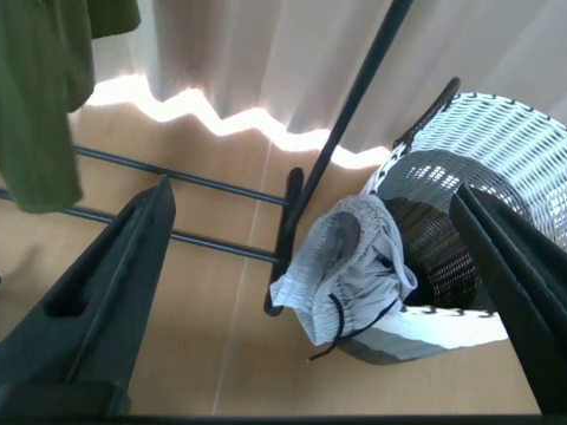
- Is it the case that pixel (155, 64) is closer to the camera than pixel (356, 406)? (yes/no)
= No
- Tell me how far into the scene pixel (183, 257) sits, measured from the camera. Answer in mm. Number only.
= 803
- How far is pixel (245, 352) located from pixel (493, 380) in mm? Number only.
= 563
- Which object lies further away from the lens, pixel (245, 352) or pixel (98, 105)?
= pixel (98, 105)
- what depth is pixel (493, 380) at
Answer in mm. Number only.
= 846
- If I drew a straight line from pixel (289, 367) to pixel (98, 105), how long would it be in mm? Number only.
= 743
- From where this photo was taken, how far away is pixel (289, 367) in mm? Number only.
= 761
